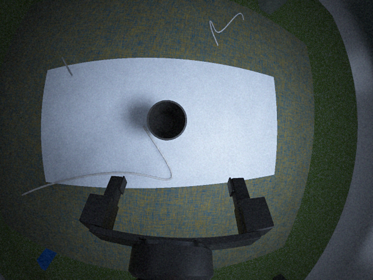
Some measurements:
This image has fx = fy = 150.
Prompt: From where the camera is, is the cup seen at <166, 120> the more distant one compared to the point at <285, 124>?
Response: no

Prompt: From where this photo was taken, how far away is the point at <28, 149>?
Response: 24.3 cm

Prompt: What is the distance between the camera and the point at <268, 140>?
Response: 38.1 cm

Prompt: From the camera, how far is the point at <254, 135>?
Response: 37.0 cm

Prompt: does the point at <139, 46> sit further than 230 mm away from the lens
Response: yes

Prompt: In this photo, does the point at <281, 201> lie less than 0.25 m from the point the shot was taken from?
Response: no

